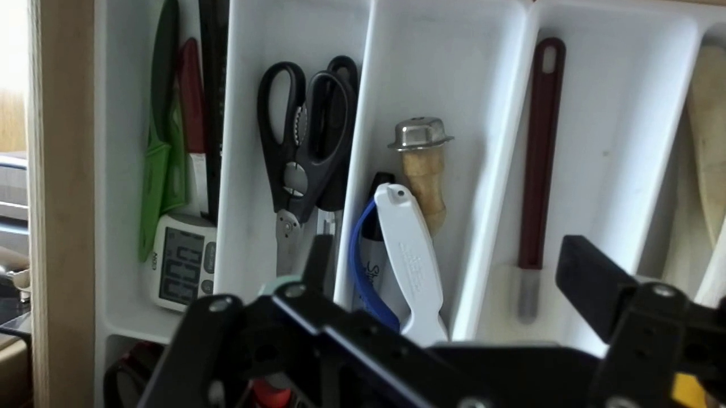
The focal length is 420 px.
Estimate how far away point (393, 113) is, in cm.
30.7
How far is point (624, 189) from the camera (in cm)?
28.6
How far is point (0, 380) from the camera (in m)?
0.288
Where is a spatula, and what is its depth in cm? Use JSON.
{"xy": [537, 187], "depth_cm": 30.2}
